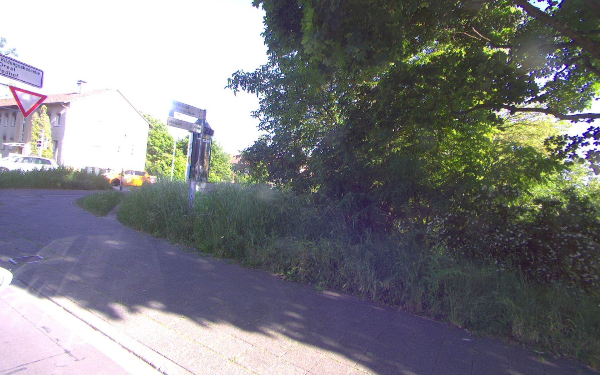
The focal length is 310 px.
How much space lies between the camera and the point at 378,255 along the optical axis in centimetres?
592

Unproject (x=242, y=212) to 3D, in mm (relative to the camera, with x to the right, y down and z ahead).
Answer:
(-1320, 348, 6839)

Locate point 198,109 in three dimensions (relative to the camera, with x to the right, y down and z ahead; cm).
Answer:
(-262, -212, 787)

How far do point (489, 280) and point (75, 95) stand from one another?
153 feet

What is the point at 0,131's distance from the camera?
39.1 metres

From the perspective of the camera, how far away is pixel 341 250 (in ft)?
17.9

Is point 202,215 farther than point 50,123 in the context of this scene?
No

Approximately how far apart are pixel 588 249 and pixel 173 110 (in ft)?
28.5

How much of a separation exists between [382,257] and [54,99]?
149 ft

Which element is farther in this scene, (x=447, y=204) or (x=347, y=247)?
(x=447, y=204)

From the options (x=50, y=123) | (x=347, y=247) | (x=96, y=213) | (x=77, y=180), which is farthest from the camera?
(x=50, y=123)

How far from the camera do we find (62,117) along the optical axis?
32587mm

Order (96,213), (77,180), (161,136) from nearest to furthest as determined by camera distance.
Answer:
(96,213) < (77,180) < (161,136)

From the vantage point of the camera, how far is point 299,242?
617cm

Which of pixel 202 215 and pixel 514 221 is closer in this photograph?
pixel 514 221

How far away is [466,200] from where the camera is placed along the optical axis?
22.3ft

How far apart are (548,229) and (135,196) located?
32.4 feet

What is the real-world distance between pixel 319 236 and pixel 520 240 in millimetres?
3742

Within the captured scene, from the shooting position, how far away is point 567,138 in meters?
6.52

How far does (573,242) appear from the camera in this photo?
583 cm

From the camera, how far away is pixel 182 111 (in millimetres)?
7494

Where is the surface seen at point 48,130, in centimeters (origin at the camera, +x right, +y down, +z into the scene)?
(-2292, -570, 2796)

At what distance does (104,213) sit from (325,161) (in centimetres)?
648
